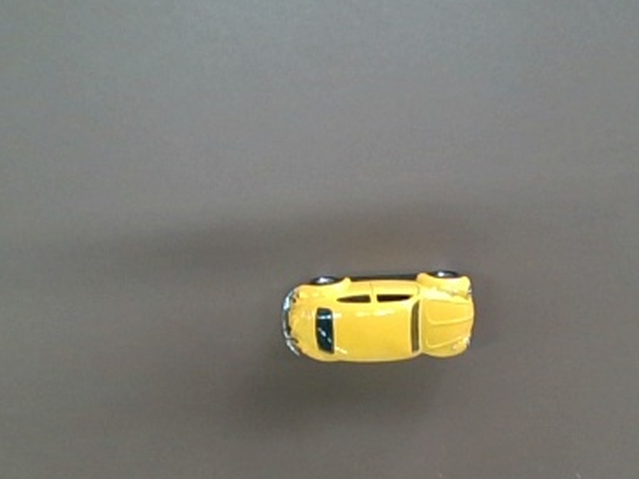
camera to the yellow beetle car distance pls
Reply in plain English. 37.1 cm from the camera.
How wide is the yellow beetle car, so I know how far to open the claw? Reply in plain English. Best guess: 4.8 cm.
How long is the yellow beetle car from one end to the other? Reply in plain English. I'd guess 11.0 cm.
